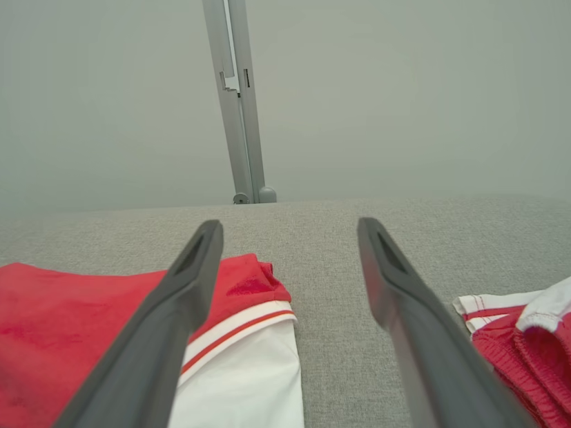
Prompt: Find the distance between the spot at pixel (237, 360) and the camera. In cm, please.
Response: Roughly 22.4 cm

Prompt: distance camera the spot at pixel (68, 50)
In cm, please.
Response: Roughly 63.4 cm

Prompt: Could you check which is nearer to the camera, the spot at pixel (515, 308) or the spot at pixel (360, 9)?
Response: The spot at pixel (515, 308)

